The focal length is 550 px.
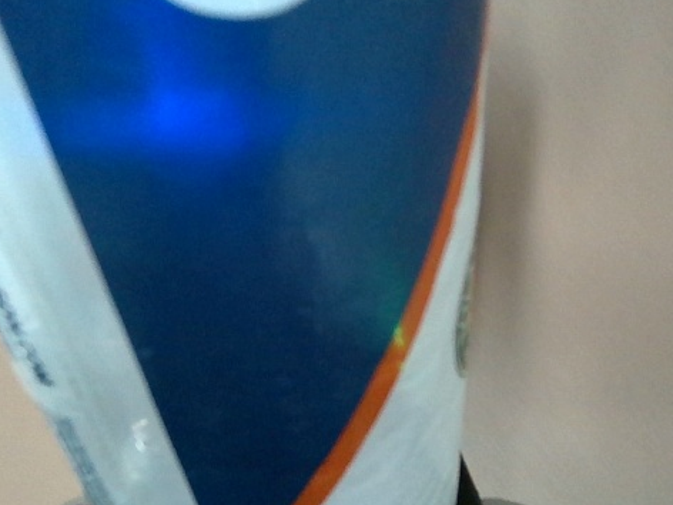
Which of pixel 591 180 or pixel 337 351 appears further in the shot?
pixel 591 180

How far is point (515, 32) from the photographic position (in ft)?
0.653

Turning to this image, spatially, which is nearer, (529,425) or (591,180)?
(591,180)

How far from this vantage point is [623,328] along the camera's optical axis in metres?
0.207

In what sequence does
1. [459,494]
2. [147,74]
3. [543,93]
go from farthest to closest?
[543,93]
[459,494]
[147,74]

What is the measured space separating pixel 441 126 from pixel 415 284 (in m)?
0.019

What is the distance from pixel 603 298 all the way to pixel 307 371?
0.583ft

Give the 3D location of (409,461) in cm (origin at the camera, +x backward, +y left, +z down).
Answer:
(-7.8, -1.1, 3.0)

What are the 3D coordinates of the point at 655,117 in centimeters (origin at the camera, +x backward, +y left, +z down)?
(-19.4, -11.3, -4.8)

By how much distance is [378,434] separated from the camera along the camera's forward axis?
7.2 centimetres

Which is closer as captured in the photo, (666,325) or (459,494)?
(459,494)

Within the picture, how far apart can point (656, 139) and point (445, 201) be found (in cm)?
16.9

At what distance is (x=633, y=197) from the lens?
19.9 centimetres

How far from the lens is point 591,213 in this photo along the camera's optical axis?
0.663ft

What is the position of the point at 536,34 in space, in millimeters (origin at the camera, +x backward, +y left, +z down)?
(-198, -72, -78)

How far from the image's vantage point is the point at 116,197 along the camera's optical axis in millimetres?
52

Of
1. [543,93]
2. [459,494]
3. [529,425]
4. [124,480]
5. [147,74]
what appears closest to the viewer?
[147,74]

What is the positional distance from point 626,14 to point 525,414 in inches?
6.01

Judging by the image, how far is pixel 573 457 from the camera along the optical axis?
219 mm

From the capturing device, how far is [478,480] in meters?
0.229

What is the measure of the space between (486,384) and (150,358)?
18.6 centimetres

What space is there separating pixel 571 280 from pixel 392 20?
7.06 inches

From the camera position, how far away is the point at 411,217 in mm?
62
